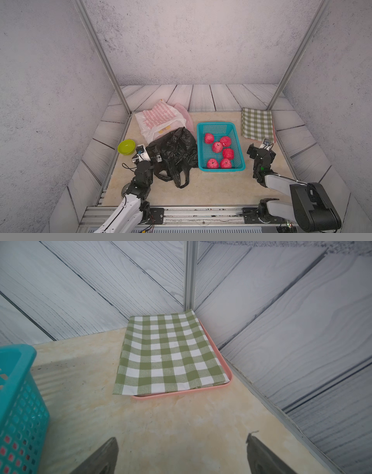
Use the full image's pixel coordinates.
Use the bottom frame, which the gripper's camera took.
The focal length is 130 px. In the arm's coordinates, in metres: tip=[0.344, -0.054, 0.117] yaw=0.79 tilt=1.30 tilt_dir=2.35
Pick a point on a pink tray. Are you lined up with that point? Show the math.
Pink tray: at (229, 376)
Spot straight below the gripper: (182, 473)
Gap right in the picture: about 0.096 m
Gap up in the picture: about 0.150 m
Picture right, in the arm's axes = (cos(yaw), sin(yaw)) = (cos(0.79), sin(0.79)) = (0.704, 0.710)
Picture up, in the arm's axes = (-sin(yaw), cos(yaw)) = (-0.710, 0.704)
Move = gap right * picture right + gap up * picture up = 0.096 * (0.704, 0.710) + 0.150 * (-0.710, 0.704) = (-0.039, 0.174) m
Goal = tip + move = (0.344, -0.054) + (-0.039, 0.174) = (0.305, 0.120) m
Length of the move = sqrt((-0.039)^2 + 0.174^2) = 0.178 m
Lined up (within 0.02 m)? 0.178 >= 0.02, so no
